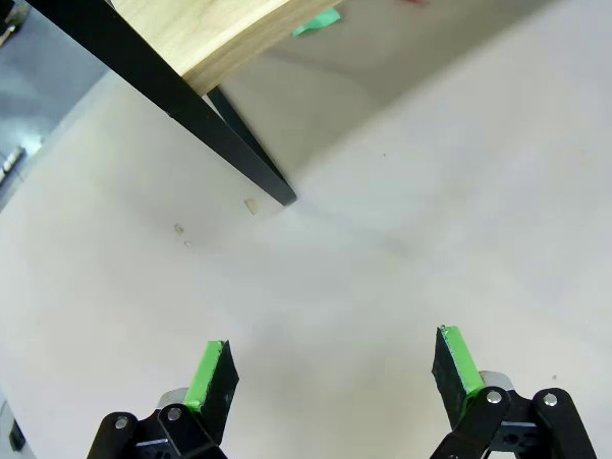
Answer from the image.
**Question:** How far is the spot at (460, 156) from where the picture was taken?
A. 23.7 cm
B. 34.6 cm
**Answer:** A.

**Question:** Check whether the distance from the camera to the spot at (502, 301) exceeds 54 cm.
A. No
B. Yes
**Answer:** A.

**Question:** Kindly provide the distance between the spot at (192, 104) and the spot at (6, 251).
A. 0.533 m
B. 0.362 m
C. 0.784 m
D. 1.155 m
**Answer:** B.

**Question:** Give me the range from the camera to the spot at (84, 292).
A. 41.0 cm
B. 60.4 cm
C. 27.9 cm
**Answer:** C.

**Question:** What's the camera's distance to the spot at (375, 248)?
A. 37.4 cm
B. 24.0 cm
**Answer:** B.

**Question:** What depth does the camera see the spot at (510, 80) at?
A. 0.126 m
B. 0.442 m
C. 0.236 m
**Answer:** C.

